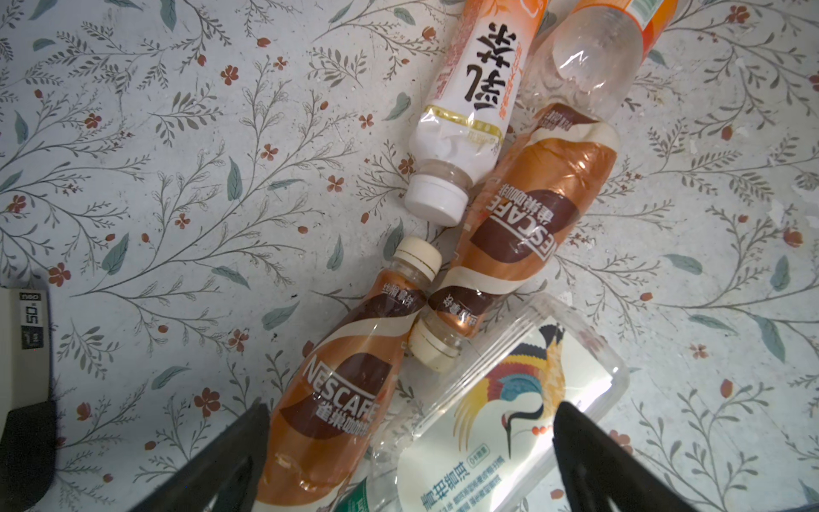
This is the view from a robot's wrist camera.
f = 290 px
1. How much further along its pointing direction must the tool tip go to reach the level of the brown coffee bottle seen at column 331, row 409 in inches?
1.5 inches
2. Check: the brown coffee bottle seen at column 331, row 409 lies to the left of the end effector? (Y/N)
Y
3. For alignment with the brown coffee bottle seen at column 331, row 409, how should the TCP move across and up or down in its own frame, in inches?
left 1.6 inches and down 1.8 inches
